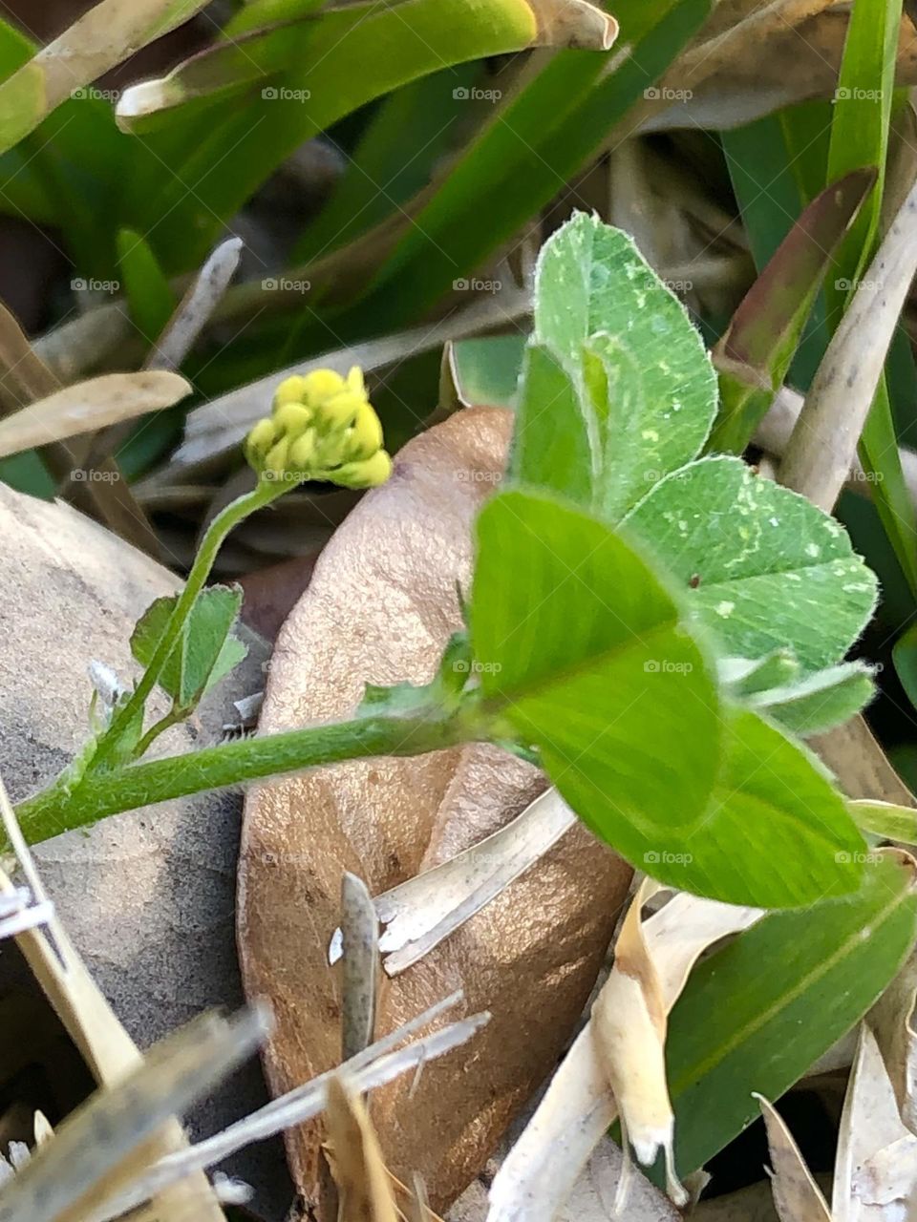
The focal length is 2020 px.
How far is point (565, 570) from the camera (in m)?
0.08
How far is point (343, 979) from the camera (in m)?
0.10
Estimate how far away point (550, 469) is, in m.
0.09
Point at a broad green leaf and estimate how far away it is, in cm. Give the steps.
Position in the image: (643, 716)
Opposite edges: (479, 518), (808, 899)
Apparent size = √((808 − 479)² + (899 − 518)²) = 503 px
True size ≈ 2.1 cm
Distance from the camera = focal length × true size ÷ apparent size = 2020 × 2.1 ÷ 503 = 8.4 cm
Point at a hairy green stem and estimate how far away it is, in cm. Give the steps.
Position in the image: (247, 764)
Opposite edges: (16, 811), (489, 720)
Apparent size = √((489 − 16)² + (811 − 720)²) = 482 px
True size ≈ 2.1 cm
Distance from the camera = focal length × true size ÷ apparent size = 2020 × 2.1 ÷ 482 = 8.8 cm
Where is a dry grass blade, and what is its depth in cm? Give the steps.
Position in the image: (305, 1101)
Opposite edges: (84, 1218), (484, 1013)
Apparent size = √((484 − 84)² + (1218 − 1013)²) = 449 px
True size ≈ 1.9 cm
Distance from the camera = focal length × true size ÷ apparent size = 2020 × 1.9 ÷ 449 = 8.5 cm
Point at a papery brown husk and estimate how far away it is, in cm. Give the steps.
Position in the image: (410, 830)
Opposite edges: (404, 451), (440, 1209)
Apparent size = √((440 − 404)² + (1209 − 451)²) = 759 px
True size ≈ 4.0 cm
Distance from the camera = focal length × true size ÷ apparent size = 2020 × 4.0 ÷ 759 = 10.6 cm
